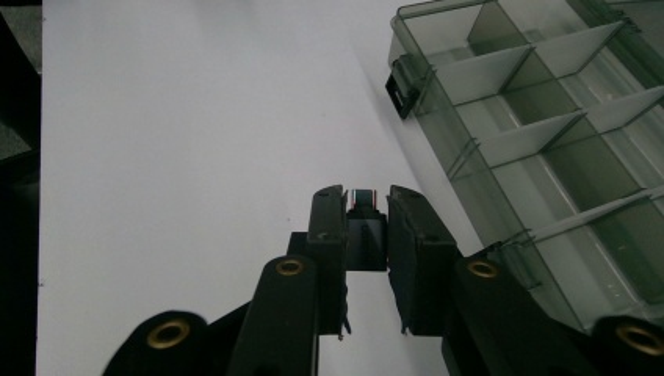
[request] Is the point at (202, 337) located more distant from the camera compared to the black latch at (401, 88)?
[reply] no
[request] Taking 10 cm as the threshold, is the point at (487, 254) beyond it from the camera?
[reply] yes
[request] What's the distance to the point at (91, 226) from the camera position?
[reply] It's about 18.7 cm away.
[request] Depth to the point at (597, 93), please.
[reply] 22.7 cm, roughly.
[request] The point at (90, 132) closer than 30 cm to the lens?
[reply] yes
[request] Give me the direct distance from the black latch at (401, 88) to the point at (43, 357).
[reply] approx 22.9 cm
